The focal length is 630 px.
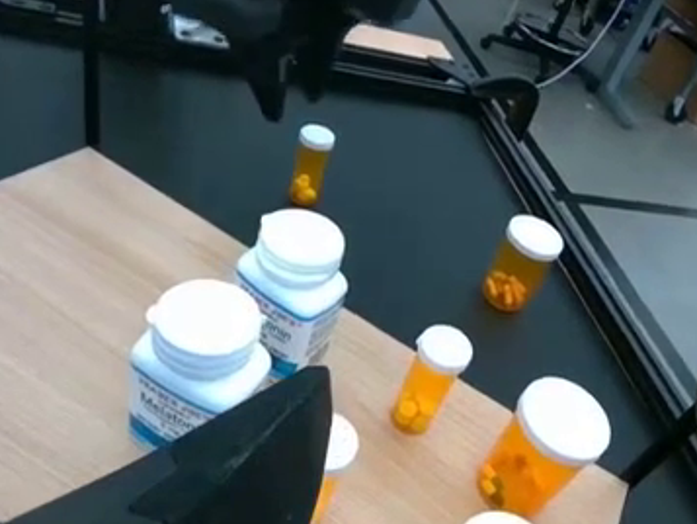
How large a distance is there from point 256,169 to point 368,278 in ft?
0.472

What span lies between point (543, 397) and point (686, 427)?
0.087m

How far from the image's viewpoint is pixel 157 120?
0.567 meters

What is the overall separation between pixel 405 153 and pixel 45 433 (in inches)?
16.82

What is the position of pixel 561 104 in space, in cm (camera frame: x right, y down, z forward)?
(107.3, -79.4, 307.3)

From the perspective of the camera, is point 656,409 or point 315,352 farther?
point 656,409

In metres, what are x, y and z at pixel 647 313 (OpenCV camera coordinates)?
(0.995, 0.172, 1.974)

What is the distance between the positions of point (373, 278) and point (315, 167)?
102 millimetres

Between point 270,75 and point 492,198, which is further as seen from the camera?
point 492,198

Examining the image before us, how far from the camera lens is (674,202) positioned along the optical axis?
2.615 m

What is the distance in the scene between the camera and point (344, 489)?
303mm

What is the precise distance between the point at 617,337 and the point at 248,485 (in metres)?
0.474

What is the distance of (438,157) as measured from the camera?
0.644 metres

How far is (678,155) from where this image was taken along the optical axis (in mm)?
3014

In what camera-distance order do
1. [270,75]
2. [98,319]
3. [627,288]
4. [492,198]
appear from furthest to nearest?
[627,288], [492,198], [270,75], [98,319]

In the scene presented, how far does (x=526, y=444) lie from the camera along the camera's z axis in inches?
10.99

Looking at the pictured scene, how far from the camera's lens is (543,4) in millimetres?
3654

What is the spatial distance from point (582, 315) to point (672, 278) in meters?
1.926

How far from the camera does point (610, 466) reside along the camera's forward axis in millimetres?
400

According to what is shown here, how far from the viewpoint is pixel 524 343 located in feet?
1.555

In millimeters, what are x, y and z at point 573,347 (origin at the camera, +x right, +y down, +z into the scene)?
(180, 68, 484)

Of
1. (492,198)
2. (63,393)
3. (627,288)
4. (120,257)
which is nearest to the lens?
(63,393)

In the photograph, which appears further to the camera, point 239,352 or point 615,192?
point 615,192
